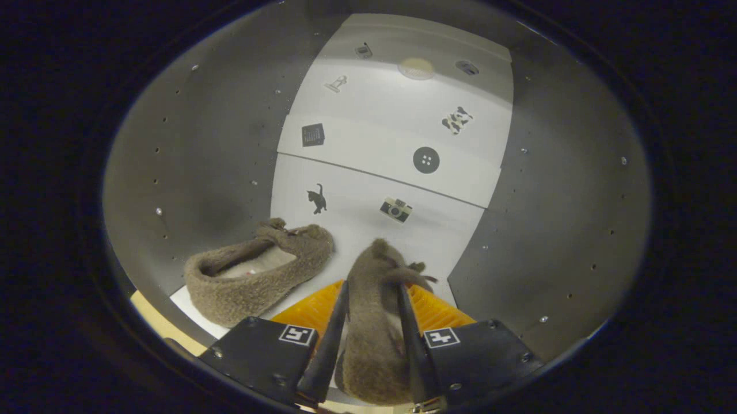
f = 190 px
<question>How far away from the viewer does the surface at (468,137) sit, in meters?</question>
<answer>about 0.225 m</answer>
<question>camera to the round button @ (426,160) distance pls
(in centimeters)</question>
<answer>about 24.4 cm</answer>
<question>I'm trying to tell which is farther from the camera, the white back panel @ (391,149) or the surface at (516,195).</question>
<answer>the white back panel @ (391,149)</answer>
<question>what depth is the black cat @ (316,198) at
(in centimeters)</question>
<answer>about 28.2 cm</answer>
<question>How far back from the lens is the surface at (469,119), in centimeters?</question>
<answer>about 21.7 cm</answer>
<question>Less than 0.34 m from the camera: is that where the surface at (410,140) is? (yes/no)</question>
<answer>yes</answer>
